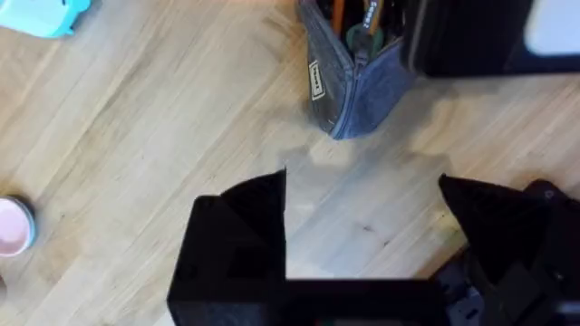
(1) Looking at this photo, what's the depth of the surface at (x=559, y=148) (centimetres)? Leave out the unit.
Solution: 34.0
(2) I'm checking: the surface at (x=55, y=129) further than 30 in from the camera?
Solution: no
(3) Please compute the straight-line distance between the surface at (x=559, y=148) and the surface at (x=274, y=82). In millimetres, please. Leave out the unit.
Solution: 308
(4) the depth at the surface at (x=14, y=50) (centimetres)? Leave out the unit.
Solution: 42.5
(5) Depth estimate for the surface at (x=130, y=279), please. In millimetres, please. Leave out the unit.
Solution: 436
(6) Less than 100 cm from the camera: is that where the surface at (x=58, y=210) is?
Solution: yes
